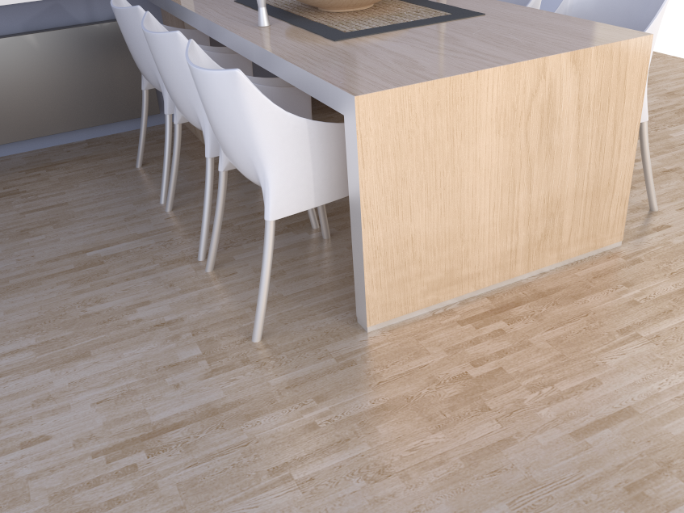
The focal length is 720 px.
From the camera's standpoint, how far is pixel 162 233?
2.80 m

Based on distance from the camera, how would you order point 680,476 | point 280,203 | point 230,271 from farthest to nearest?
point 230,271 → point 280,203 → point 680,476

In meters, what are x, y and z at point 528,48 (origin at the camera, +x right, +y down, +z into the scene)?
(0.54, -0.61, 2.09)

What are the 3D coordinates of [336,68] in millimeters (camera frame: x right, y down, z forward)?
(-16, -530, 2022)

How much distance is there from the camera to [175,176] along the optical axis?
9.51 ft

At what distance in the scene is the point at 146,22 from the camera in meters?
2.54

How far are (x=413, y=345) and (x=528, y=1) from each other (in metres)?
1.69

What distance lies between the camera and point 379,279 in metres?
2.06

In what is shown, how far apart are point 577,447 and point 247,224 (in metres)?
1.58

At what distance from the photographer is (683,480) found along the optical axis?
1573 mm

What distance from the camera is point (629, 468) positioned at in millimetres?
1613

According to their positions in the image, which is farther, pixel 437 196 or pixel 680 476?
pixel 437 196

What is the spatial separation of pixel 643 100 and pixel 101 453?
1.87 m

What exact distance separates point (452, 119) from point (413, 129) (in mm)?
124

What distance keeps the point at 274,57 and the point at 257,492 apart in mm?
1297

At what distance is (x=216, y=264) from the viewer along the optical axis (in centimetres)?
255

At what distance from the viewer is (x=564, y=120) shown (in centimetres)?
213

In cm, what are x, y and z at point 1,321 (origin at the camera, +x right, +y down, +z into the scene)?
(-110, 21, 231)

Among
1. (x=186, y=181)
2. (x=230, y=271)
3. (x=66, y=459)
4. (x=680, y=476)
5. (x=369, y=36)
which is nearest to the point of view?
(x=680, y=476)

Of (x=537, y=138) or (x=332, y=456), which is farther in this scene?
(x=537, y=138)

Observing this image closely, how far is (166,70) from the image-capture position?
2.41 metres

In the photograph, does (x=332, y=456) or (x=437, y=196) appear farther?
(x=437, y=196)

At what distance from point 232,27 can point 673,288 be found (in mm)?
1745
